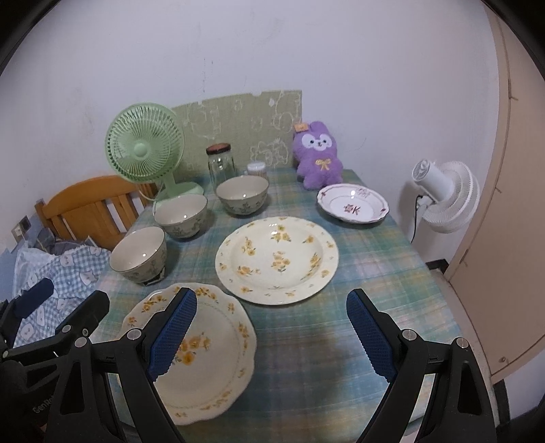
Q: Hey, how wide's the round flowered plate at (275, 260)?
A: 20.4 centimetres.
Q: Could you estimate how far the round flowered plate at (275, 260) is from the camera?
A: 37.5 centimetres.
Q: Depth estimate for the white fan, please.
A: 54.6 centimetres.
